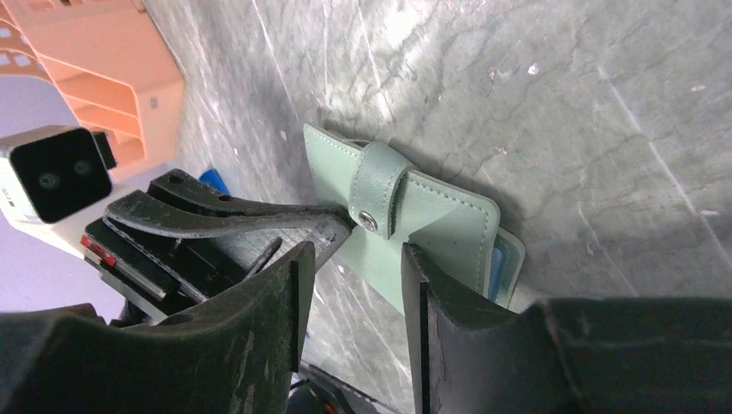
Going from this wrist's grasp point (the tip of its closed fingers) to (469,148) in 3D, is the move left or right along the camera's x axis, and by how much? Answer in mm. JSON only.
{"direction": "right", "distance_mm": 35}

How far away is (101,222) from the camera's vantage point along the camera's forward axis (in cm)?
18.8

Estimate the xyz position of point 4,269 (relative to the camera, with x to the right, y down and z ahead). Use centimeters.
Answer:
(-63.1, 11.0, 63.6)

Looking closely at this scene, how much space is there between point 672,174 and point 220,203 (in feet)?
0.632

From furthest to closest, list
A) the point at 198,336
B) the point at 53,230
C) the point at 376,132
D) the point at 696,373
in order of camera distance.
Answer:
the point at 53,230 → the point at 376,132 → the point at 198,336 → the point at 696,373

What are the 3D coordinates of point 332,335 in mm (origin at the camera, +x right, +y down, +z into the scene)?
(-38, 123, 354)

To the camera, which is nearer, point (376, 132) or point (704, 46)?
point (704, 46)

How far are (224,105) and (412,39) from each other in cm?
21.2

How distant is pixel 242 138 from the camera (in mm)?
285

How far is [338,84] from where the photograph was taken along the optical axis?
0.153 metres

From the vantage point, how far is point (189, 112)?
0.378 metres

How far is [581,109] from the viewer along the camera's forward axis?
84 millimetres

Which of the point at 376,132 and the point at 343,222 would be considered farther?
the point at 343,222

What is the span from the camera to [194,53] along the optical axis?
0.909 ft

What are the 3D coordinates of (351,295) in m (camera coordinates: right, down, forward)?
(-0.015, 0.063, 0.261)

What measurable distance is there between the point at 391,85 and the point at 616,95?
7.1 centimetres

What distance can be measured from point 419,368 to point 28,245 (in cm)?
83.8

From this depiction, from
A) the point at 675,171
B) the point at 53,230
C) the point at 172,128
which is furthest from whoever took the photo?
the point at 172,128

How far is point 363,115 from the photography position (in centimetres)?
15.0

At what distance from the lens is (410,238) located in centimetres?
14.4

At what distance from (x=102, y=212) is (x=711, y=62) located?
0.261 m

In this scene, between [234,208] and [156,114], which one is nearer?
[234,208]

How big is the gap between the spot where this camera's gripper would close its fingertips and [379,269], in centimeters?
3.3

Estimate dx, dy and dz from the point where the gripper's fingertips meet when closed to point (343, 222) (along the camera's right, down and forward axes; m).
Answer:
(-0.008, -0.011, 0.027)

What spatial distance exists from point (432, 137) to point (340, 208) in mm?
69

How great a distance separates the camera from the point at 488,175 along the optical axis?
11.5 centimetres

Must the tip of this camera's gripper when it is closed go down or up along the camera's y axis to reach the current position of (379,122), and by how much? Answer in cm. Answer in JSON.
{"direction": "up", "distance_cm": 5.0}
